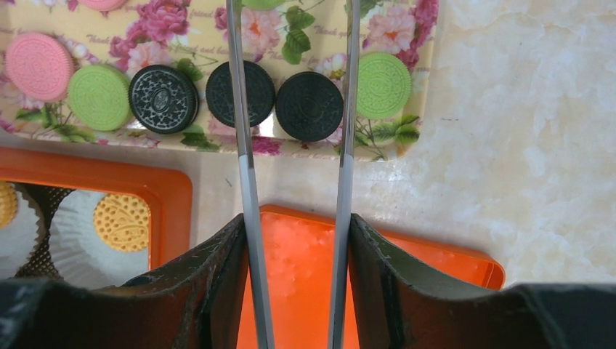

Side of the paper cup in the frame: left.
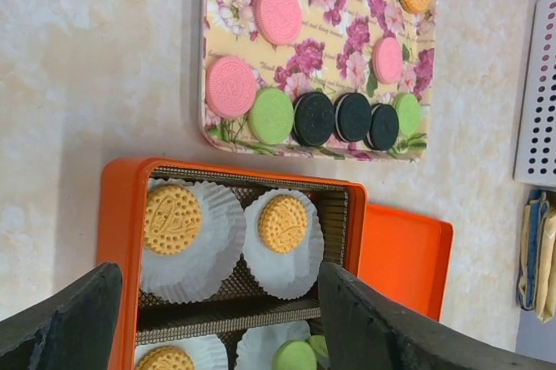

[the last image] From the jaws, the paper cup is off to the left as seen in the photo.
